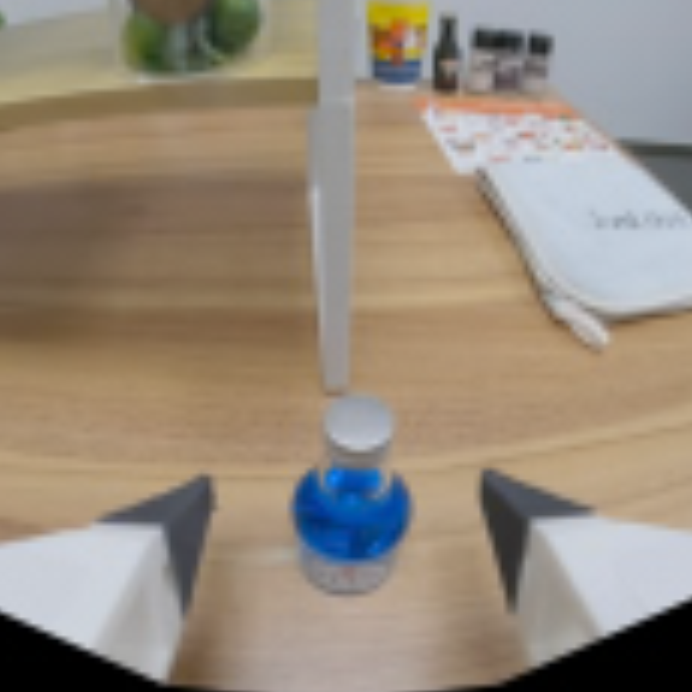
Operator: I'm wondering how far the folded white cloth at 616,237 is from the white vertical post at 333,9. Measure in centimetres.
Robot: 28.7
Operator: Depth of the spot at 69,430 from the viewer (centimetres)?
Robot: 24.1
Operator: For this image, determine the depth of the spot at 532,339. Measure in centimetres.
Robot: 29.6
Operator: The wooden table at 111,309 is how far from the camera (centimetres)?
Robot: 30.3
